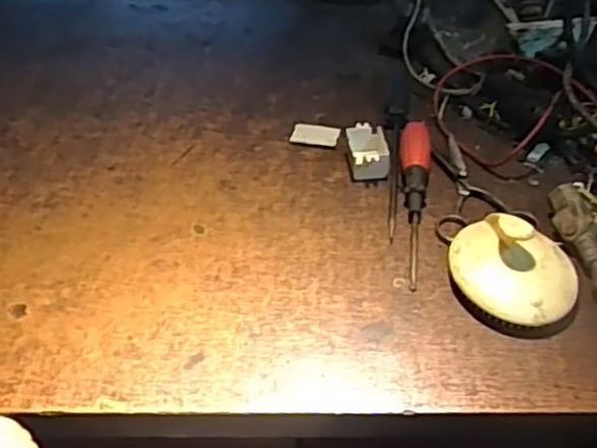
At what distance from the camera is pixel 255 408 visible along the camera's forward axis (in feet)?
1.29

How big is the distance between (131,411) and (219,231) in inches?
6.22

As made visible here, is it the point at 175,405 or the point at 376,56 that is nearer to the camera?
the point at 175,405

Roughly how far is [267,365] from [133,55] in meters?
0.43

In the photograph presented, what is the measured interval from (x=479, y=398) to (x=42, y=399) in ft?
0.79

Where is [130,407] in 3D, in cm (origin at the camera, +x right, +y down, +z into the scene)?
(-9.2, 10.0, 39.2)

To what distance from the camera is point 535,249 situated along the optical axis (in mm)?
460

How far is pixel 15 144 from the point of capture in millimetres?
602

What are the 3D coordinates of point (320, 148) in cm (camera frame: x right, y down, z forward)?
(1.9, -6.3, 58.7)

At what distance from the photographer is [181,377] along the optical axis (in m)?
0.41

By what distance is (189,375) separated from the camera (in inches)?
16.09

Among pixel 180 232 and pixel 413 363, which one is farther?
pixel 180 232

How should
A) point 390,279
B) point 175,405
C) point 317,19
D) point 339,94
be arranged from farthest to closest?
1. point 317,19
2. point 339,94
3. point 390,279
4. point 175,405

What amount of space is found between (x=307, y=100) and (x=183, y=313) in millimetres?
279

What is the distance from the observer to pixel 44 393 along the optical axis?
0.40 metres

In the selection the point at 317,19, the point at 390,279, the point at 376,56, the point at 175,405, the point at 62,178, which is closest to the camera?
the point at 175,405

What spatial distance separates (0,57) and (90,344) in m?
0.41

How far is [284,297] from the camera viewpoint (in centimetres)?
45.5

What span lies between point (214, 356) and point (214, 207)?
5.74 inches

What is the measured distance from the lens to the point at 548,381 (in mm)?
401

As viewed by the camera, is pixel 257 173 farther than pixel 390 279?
Yes

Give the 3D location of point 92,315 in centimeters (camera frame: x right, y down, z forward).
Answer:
(-12.8, 5.7, 44.6)

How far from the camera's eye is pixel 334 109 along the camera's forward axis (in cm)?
63.6
